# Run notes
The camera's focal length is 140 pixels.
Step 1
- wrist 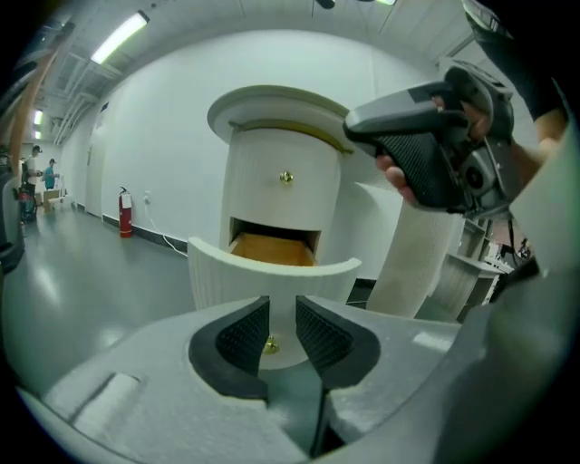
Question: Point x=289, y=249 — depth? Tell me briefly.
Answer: Point x=289, y=249 appears at a camera distance of 451 mm.

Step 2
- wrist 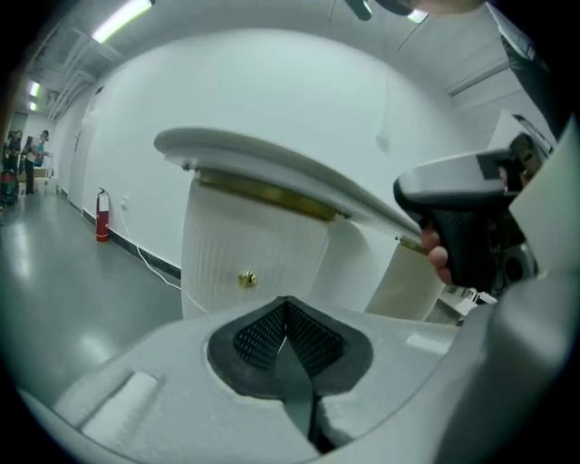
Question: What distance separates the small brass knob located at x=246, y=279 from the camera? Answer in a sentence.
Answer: The small brass knob located at x=246, y=279 appears at a camera distance of 204 mm.

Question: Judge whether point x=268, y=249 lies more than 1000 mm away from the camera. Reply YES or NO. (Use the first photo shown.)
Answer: NO.

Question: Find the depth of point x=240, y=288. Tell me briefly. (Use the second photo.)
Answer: The distance from the camera to point x=240, y=288 is 211 mm.

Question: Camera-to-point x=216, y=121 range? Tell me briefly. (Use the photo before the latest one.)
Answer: The range from the camera to point x=216, y=121 is 289 mm.

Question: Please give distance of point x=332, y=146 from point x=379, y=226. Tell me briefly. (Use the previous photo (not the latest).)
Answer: Point x=332, y=146 and point x=379, y=226 are 795 mm apart.

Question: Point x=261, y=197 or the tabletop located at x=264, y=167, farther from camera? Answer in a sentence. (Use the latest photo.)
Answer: Given point x=261, y=197 and the tabletop located at x=264, y=167, the farther one from the lens is point x=261, y=197.

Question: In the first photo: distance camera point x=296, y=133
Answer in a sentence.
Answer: Seen from the camera, point x=296, y=133 lies at a depth of 269 mm.

